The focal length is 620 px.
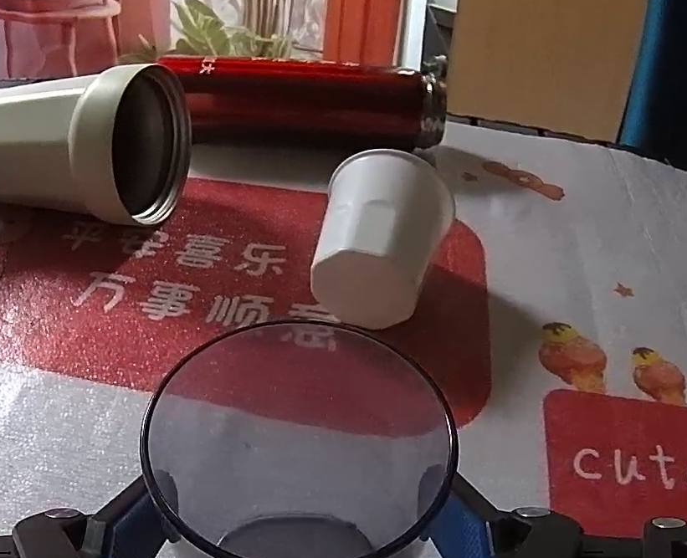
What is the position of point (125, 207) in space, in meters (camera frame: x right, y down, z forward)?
(-0.117, -0.041, 0.325)

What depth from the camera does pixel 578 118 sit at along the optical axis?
65.3cm

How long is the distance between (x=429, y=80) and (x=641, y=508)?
29.9 centimetres

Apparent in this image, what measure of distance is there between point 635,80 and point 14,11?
3.528 ft

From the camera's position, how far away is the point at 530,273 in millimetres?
333

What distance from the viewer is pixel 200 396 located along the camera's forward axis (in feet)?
0.43

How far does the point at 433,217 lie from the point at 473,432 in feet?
0.33

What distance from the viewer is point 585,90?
24.90 inches

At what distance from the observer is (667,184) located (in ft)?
1.47

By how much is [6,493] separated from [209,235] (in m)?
0.18

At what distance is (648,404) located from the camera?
262 mm

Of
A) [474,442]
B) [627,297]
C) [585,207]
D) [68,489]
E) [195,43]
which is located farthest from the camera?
[195,43]

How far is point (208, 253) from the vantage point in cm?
32.4

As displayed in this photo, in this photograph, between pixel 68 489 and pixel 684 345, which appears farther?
pixel 684 345

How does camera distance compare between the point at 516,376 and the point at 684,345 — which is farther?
the point at 684,345

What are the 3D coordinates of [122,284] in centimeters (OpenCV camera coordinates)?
(-11.0, 0.2, 29.9)

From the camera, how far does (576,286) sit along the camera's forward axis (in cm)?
32.9

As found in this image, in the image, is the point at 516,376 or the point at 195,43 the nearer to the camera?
the point at 516,376

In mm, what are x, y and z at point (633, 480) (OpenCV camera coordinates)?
(120, 80, 228)

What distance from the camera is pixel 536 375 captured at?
272 mm

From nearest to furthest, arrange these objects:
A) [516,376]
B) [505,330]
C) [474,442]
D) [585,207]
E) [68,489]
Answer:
[68,489] < [474,442] < [516,376] < [505,330] < [585,207]

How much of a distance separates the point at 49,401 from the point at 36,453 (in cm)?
2.7

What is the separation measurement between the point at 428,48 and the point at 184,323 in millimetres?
778
